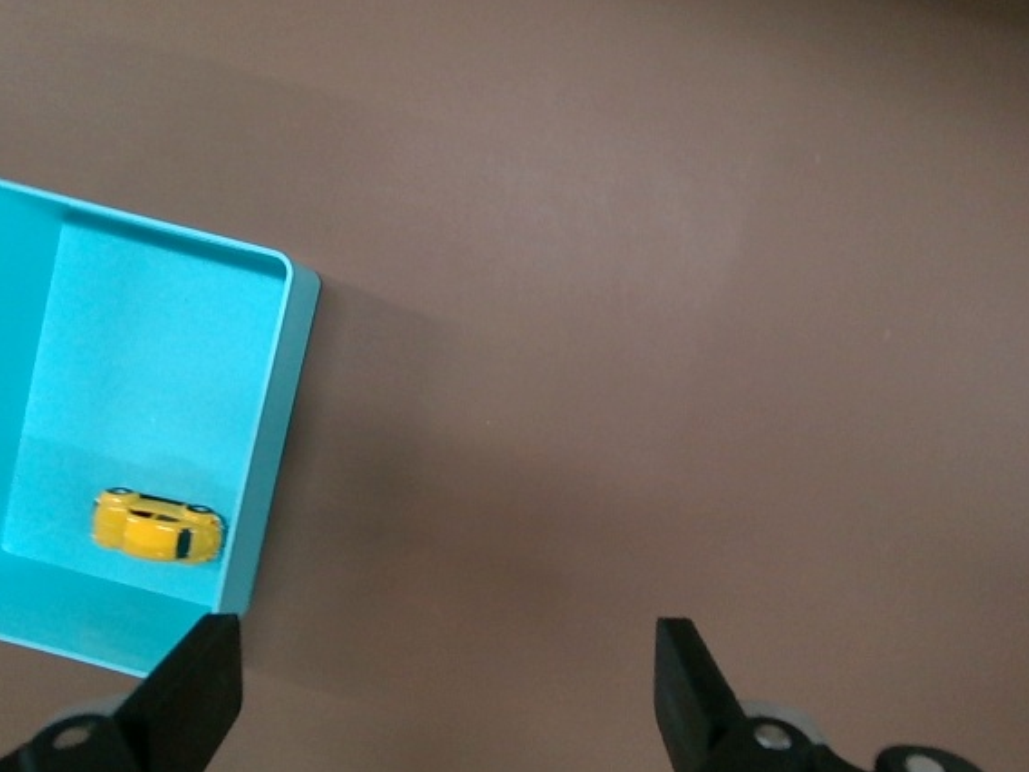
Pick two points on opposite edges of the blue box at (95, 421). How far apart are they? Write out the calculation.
Real span ≈ 33.3 cm
Edges: (44, 650), (141, 218)
Span in pixels = √((141 − 44)² + (650 − 218)²) = 443 px
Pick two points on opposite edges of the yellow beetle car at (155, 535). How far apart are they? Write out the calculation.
Real span ≈ 4.8 cm
Edges: (150, 558), (164, 498)
Span in pixels = √((164 − 150)² + (558 − 498)²) = 62 px
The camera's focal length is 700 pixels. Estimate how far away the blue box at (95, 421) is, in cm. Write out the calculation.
Depth = focal length × real span ÷ span in pixels = 700 × 33.3 ÷ 443 = 52.6 cm
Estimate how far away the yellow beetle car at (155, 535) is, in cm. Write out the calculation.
Depth = focal length × real span ÷ span in pixels = 700 × 4.8 ÷ 62 = 54.2 cm
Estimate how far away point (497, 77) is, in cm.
54.9
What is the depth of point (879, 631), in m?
0.577
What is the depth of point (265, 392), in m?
0.476
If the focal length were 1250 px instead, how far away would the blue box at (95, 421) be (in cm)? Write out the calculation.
Depth = focal length × real span ÷ span in pixels = 1250 × 33.3 ÷ 443 = 94.0 cm
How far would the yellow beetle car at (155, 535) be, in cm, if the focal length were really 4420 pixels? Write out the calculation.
Depth = focal length × real span ÷ span in pixels = 4420 × 4.8 ÷ 62 = 342.2 cm
